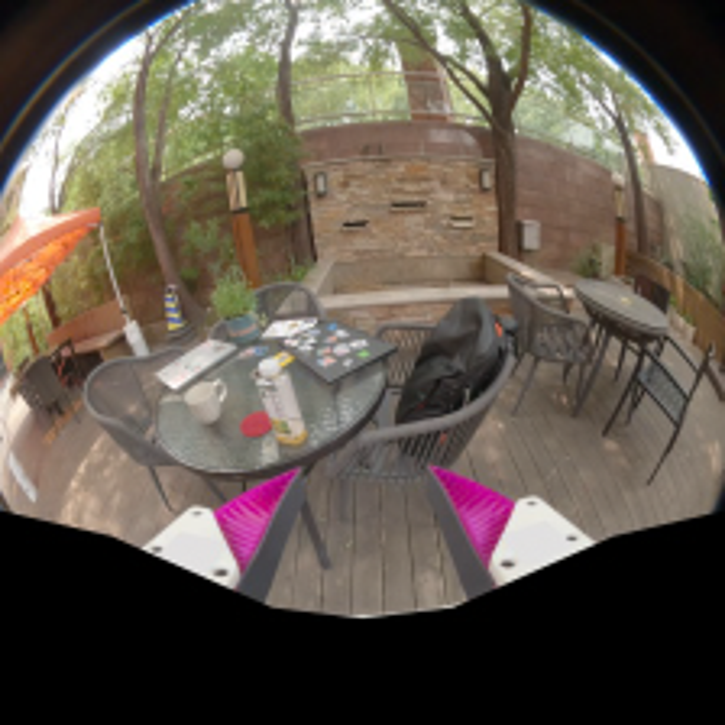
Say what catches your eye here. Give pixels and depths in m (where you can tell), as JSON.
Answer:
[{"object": "round table", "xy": [228, 428], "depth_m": 0.640}, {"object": "deck", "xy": [373, 535], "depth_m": 1.013}, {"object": "trees", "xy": [325, 82]}, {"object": "brick wall", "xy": [406, 195], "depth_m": 3.094}]

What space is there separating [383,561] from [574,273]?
491.9cm

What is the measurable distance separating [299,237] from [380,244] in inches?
40.99

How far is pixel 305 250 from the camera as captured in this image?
3.379 m

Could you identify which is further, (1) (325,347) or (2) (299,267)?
(2) (299,267)

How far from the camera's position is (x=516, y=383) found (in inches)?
68.85

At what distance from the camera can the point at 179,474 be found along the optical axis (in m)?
1.264

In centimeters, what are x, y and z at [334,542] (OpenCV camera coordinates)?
(-12.2, 75.3, 99.6)

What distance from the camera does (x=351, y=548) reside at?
967 millimetres

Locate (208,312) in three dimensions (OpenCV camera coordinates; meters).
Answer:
(-2.095, -0.655, 3.363)

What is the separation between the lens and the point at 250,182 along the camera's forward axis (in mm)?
2411

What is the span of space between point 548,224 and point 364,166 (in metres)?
2.885

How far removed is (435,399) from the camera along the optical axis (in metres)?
0.725

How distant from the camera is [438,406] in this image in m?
0.718

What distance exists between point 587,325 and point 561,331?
0.163m

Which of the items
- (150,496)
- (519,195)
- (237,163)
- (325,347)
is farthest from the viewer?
(519,195)

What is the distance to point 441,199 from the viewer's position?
3089 millimetres

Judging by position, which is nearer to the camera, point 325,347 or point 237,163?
point 325,347
